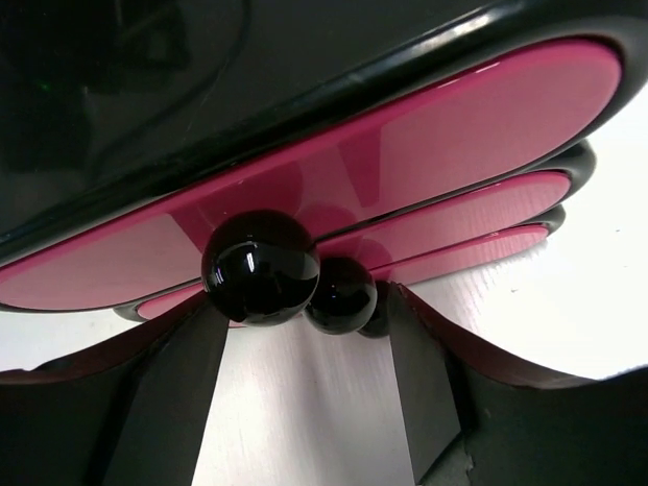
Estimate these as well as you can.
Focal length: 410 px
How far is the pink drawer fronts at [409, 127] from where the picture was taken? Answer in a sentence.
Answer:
That's 84 millimetres.
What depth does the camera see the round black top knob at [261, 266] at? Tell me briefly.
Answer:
About 97 millimetres.
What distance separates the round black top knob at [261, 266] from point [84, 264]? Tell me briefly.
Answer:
Just about 55 millimetres.
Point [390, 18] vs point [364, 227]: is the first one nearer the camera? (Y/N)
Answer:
Y
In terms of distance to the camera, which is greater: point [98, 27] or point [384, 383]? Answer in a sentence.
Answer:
I'd go with point [384, 383].
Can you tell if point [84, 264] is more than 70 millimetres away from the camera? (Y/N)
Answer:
Y
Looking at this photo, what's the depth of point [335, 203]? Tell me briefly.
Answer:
109 millimetres, roughly.
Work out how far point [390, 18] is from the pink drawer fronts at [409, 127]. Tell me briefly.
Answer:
Approximately 21 millimetres.
